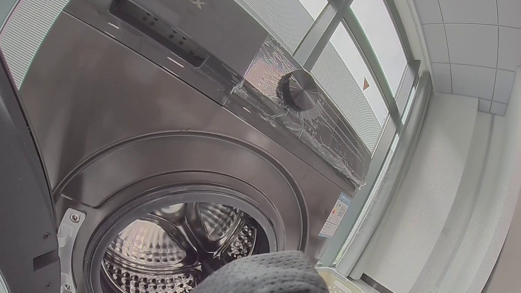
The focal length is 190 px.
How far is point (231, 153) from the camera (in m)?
0.25
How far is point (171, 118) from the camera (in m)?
0.19
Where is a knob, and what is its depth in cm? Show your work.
Location: (298, 89)
Opposite edges: (289, 72), (306, 110)
Size in pixels = sqrt((306 - 289)^2 + (110 - 72)^2) = 42 px
Actual size: about 5.7 cm
Distance from the camera = focal length * actual size / size in pixels = 190 * 5.7 / 42 = 25.8 cm
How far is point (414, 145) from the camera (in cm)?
218.3
